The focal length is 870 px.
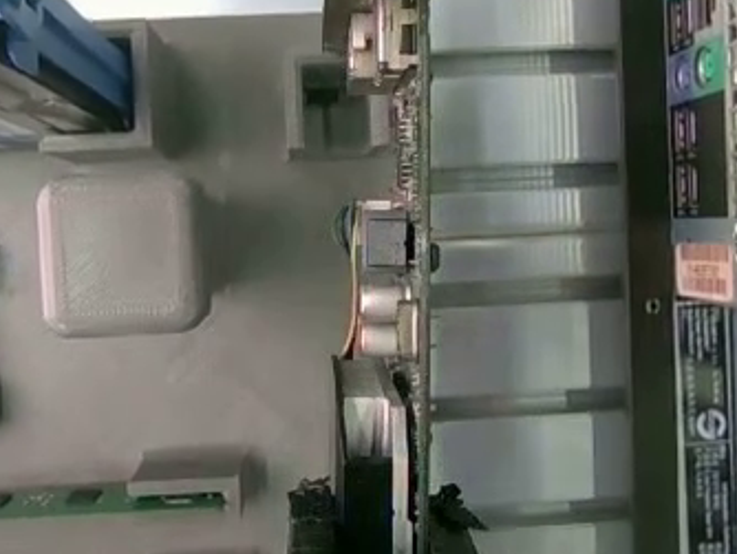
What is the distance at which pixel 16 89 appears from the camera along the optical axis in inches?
7.24

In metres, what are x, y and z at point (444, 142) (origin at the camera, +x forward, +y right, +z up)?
(0.304, 0.026, 0.047)

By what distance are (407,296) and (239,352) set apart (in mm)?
161

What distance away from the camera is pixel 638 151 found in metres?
0.291

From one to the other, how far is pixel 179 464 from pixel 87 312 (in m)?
0.152

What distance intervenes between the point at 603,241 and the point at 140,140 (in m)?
0.163

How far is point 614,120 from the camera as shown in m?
0.307

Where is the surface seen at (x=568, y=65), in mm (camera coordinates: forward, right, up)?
(305, 70, 74)

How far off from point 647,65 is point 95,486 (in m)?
0.232

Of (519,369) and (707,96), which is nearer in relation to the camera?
(707,96)

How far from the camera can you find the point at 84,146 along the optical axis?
0.254 meters

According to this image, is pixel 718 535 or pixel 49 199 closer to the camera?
pixel 49 199

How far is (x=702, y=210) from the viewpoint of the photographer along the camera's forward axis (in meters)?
0.271

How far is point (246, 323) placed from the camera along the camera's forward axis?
0.975ft

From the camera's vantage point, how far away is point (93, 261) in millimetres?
152

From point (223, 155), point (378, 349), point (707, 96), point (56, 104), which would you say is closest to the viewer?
point (378, 349)

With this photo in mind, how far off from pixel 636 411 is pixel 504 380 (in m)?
0.045

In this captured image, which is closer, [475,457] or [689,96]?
[689,96]

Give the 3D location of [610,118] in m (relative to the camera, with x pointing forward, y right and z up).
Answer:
(0.307, 0.085, 0.056)

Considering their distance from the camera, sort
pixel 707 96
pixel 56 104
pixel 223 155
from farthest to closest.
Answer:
pixel 223 155 > pixel 707 96 > pixel 56 104

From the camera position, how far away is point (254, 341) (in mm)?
298

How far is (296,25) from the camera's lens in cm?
29.3

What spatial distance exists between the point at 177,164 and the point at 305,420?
0.321 feet
